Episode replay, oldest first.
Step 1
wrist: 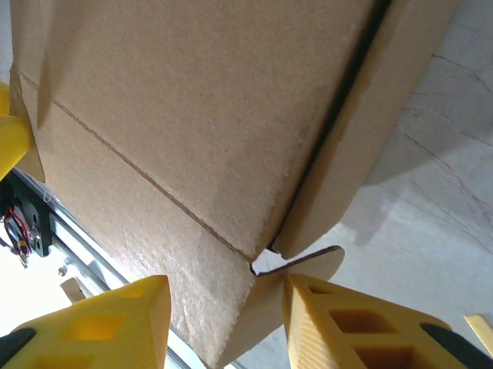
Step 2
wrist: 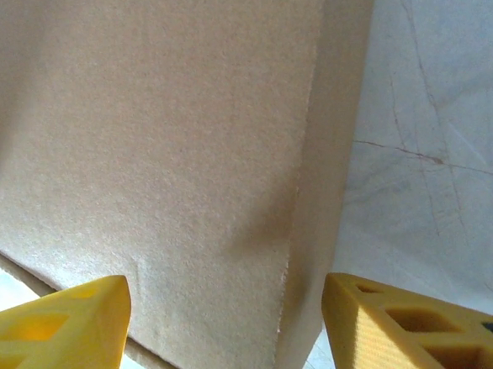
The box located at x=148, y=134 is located 1.9 in from the end effector's fingertips.
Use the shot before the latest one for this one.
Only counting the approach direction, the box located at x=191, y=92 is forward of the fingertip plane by 0.7 in.
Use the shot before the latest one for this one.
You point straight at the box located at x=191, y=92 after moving 0.4 in left and 2.1 in up.
